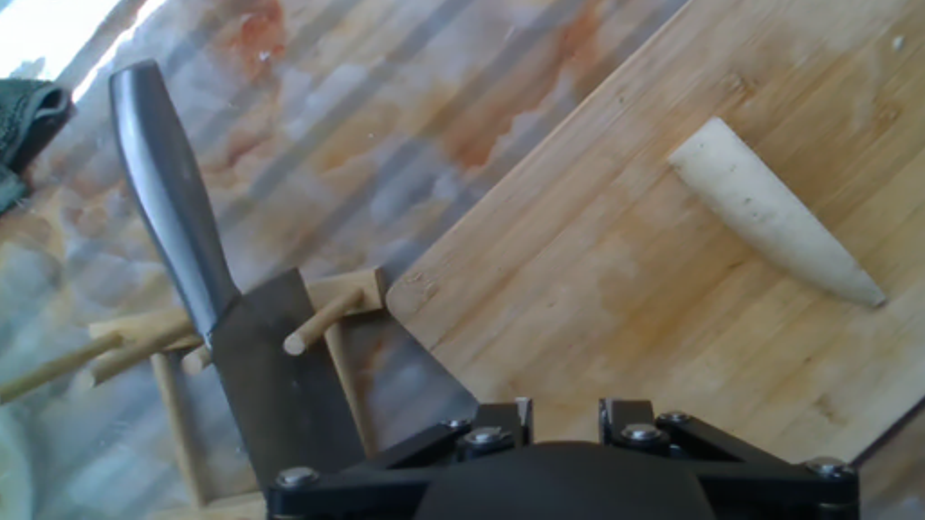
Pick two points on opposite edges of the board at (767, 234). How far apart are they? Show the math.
Real size ≈ 23.5 cm
Edges: (616, 74), (922, 398)
Size in pixels = sqrt((922 - 616)^2 + (398 - 74)^2) = 446 px
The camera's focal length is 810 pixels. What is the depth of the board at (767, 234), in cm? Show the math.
Distance from the camera = focal length * real size / size in pixels = 810 * 23.5 / 446 = 42.7 cm
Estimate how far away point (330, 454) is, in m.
0.415
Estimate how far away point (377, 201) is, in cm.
44.6
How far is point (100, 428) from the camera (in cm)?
45.8
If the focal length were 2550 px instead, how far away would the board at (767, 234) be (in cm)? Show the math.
Distance from the camera = focal length * real size / size in pixels = 2550 * 23.5 / 446 = 134.4 cm
